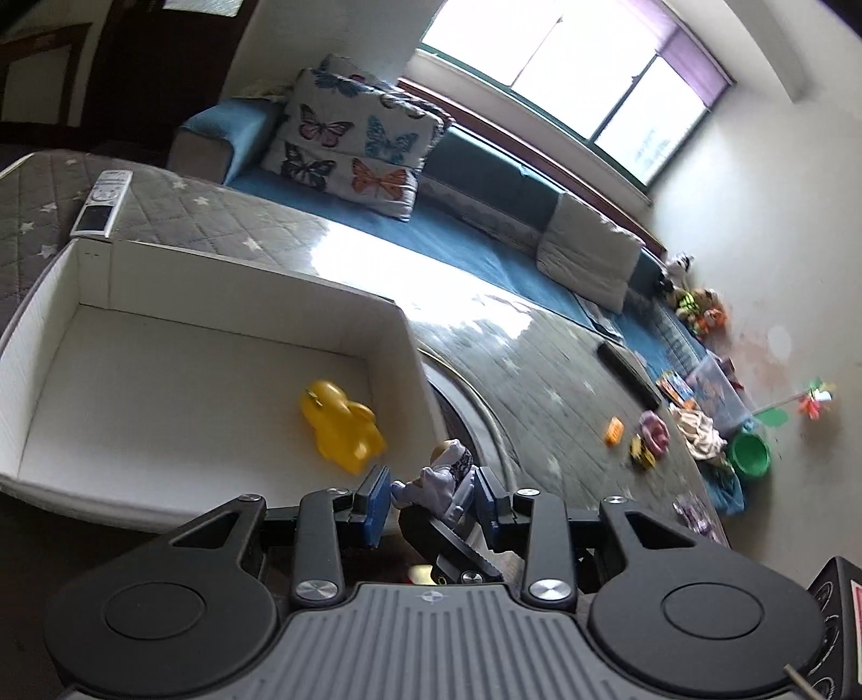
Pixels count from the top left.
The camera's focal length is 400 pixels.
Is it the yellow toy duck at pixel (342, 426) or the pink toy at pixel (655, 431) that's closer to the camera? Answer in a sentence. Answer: When the yellow toy duck at pixel (342, 426) and the pink toy at pixel (655, 431) are compared by distance to the camera, the closer is the yellow toy duck.
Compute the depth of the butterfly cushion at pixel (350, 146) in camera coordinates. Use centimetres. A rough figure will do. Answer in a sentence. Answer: From the viewpoint of this photo, the butterfly cushion at pixel (350, 146) is 129 cm away.
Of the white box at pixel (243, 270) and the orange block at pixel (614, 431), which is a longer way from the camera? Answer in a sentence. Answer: In this photo, of the white box at pixel (243, 270) and the orange block at pixel (614, 431), the more distant one is the orange block.
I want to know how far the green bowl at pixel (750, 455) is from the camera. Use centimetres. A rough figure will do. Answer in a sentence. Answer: From the lens, the green bowl at pixel (750, 455) is about 149 cm away.
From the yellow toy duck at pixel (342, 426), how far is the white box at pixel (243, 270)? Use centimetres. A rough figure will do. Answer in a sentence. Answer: The 3D distance between the yellow toy duck at pixel (342, 426) and the white box at pixel (243, 270) comes to 14 cm.
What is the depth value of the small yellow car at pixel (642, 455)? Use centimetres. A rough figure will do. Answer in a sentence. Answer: Looking through the camera, the small yellow car at pixel (642, 455) is about 49 cm away.
